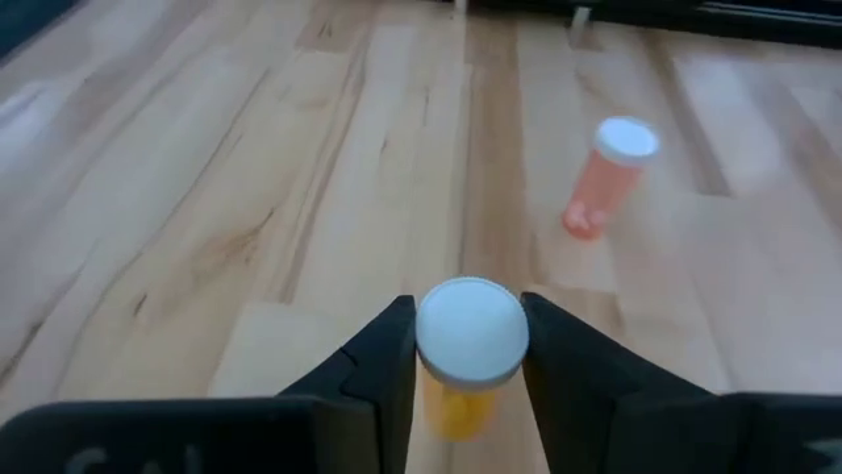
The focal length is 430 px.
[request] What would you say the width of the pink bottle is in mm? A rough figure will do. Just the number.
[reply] 23
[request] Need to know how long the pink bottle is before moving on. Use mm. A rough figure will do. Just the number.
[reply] 64
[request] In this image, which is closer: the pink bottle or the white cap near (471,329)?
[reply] white cap
